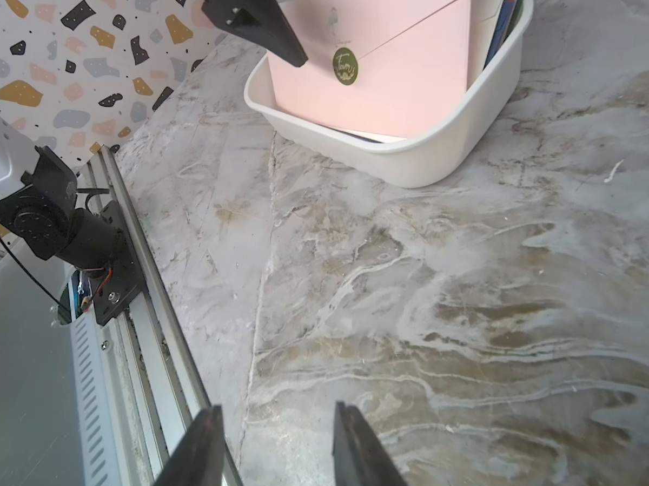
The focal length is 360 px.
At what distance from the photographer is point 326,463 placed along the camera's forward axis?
239mm

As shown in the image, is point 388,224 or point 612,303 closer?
point 612,303

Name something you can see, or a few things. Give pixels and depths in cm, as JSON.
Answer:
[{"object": "grey marbled tabletop", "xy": [497, 290], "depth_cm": 24.4}]

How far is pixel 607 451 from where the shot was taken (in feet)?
0.633

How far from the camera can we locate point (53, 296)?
1.564ft

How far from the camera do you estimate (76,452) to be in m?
0.329

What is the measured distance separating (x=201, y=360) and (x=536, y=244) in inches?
10.60

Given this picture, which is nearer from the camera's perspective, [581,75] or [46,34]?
[581,75]

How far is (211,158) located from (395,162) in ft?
0.940

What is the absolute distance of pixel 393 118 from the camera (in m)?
0.312

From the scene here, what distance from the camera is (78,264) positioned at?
416mm

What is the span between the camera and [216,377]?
303 mm

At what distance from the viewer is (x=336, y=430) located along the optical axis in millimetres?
96

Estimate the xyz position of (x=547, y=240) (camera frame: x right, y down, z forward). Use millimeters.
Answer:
(136, -3, 246)

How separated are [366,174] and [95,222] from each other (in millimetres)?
334

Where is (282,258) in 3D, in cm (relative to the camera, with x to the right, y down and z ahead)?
(-4.0, 1.2, 33.1)

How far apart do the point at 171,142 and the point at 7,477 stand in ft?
1.405

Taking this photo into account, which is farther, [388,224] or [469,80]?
[388,224]
